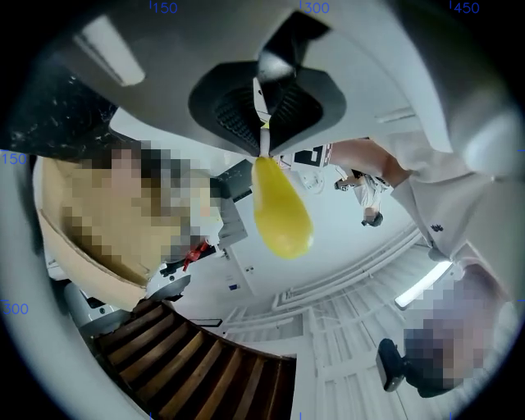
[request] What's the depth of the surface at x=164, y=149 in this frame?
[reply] Roughly 27 centimeters
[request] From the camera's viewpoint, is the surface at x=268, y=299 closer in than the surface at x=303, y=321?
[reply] No
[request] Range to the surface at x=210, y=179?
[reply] Roughly 52 centimeters
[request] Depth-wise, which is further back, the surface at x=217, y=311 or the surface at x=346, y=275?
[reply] The surface at x=217, y=311
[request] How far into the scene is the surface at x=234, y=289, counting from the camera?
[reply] Roughly 257 centimeters
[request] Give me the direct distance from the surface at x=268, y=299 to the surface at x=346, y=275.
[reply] Roughly 168 centimeters
